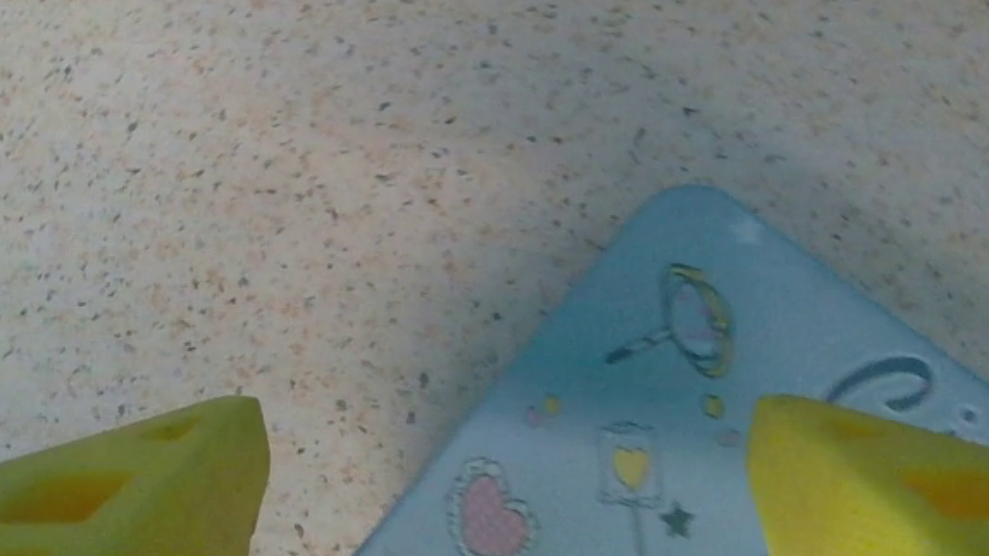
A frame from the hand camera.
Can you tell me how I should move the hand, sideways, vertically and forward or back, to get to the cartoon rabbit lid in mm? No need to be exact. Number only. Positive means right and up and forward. +17, -34, +23
